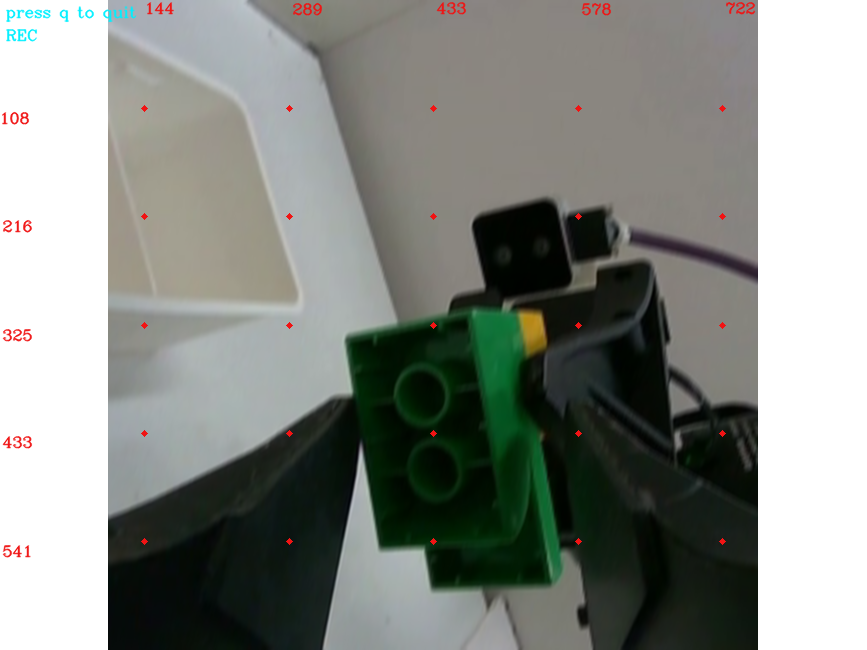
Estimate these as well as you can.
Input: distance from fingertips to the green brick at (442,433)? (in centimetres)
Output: 0.9 centimetres
